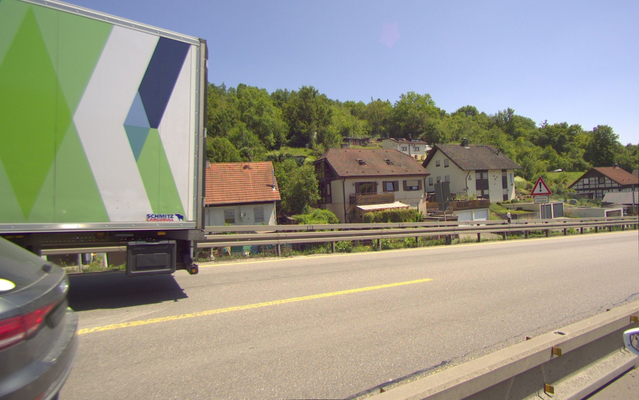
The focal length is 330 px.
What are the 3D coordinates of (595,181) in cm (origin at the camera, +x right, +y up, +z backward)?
(6031, 441, -7223)

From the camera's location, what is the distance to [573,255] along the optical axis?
1004cm

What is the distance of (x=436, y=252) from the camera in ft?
34.1

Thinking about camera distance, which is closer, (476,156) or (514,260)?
(514,260)

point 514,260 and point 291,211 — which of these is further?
point 291,211

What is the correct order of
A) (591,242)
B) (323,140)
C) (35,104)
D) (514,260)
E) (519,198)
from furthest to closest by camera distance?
(323,140)
(519,198)
(591,242)
(514,260)
(35,104)

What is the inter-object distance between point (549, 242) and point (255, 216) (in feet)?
44.2

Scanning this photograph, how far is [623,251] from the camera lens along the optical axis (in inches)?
431

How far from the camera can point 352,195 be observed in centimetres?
3629

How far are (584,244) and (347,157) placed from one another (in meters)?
29.1

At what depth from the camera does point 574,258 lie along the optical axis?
949 centimetres

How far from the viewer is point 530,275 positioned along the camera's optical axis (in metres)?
7.22

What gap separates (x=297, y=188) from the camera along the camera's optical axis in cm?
3637

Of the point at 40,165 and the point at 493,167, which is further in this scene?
the point at 493,167

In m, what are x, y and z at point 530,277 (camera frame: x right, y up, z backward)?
(4.43, -1.53, -6.96)

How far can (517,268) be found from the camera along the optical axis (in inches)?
312

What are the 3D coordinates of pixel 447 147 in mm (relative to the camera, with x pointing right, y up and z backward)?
(21970, 9136, -57200)

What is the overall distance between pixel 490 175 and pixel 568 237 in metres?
45.2

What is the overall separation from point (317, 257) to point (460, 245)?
19.8 feet

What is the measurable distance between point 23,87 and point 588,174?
308ft

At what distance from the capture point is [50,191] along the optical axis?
420cm

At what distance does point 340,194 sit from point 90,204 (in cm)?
3332

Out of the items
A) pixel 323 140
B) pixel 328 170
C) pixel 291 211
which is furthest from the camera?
pixel 323 140
